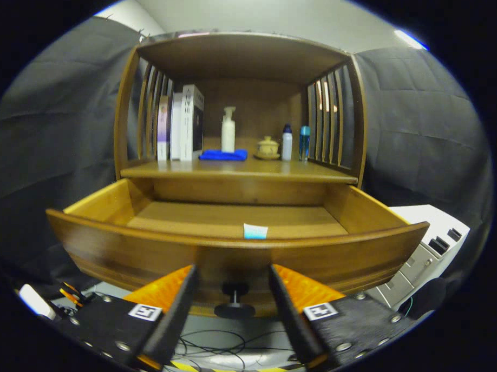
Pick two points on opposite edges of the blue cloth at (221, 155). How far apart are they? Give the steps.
True size ~ 14.2 cm
Edges: (201, 155), (247, 155)
Size in the image = 247 - 201 = 46 px
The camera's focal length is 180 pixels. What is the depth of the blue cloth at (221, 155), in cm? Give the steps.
Depth = focal length * true size / size in the image = 180 * 14.2 / 46 = 55.6 cm
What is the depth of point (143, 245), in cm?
12.8
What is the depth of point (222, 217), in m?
0.403
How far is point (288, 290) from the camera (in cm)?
9.1
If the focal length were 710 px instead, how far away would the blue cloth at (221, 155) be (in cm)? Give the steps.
Depth = focal length * true size / size in the image = 710 * 14.2 / 46 = 219.2 cm
